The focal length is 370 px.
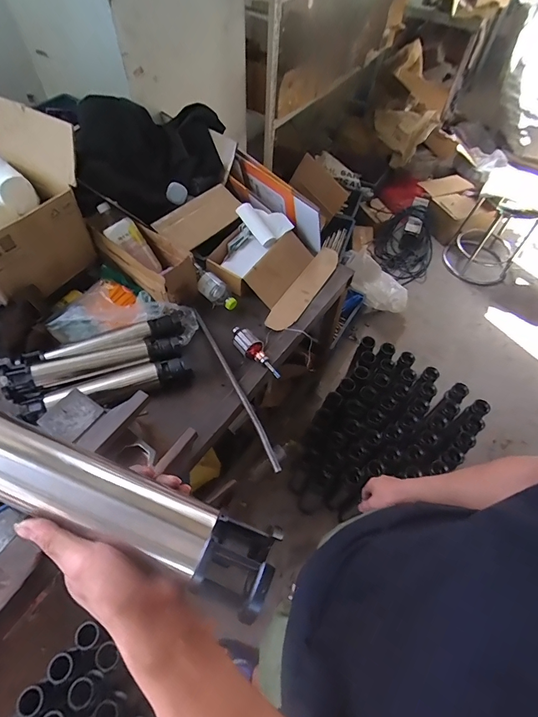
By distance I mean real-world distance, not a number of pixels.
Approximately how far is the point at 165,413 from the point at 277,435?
77.9 centimetres

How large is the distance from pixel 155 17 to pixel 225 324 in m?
1.172

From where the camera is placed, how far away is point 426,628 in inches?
11.22

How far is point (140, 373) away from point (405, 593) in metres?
0.667

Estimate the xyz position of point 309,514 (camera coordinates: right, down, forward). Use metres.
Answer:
(0.160, 0.612, 1.439)

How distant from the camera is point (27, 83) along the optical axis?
4.753 feet

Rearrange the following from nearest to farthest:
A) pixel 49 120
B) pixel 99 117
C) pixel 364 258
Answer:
pixel 49 120
pixel 99 117
pixel 364 258

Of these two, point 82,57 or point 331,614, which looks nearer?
point 331,614

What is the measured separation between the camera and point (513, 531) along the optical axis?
27.9 cm

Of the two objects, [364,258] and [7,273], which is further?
[364,258]

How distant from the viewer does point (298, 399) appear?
158.0cm

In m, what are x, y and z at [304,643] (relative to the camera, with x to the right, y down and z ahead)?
(0.041, 0.323, 0.416)

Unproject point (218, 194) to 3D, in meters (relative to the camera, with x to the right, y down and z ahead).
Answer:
(-0.152, -0.491, 1.099)

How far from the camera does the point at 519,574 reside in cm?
25.3

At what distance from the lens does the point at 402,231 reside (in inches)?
95.72

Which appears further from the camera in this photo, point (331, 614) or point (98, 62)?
point (98, 62)

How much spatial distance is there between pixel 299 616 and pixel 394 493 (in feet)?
0.928

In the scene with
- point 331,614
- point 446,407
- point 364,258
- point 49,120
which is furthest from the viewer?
point 364,258

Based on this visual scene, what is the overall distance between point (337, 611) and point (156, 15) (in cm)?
178.1

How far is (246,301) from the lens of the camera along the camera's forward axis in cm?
101.1

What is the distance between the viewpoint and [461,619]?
0.267 metres

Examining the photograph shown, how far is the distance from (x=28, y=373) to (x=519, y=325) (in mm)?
2410

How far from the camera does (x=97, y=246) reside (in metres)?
0.977
